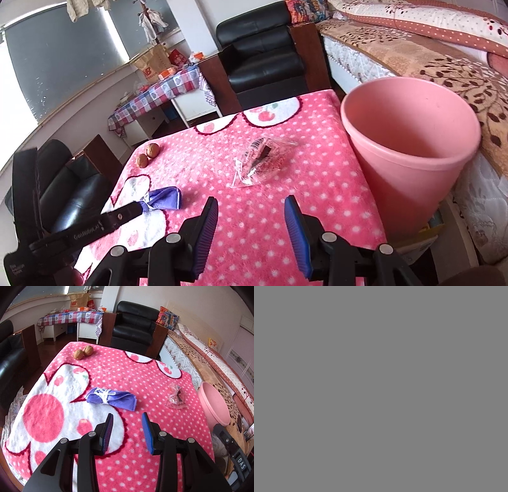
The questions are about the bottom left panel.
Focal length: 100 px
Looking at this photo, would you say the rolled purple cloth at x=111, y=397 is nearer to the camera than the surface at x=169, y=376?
yes
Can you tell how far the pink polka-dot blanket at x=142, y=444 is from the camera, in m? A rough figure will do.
Depth: 0.16 m.
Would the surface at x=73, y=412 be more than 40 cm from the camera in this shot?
no
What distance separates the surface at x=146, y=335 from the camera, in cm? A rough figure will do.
117 cm, roughly.
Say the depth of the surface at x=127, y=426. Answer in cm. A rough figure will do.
18 cm, roughly.
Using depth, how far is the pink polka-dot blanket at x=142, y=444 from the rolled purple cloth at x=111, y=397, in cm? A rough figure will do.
roughly 11 cm
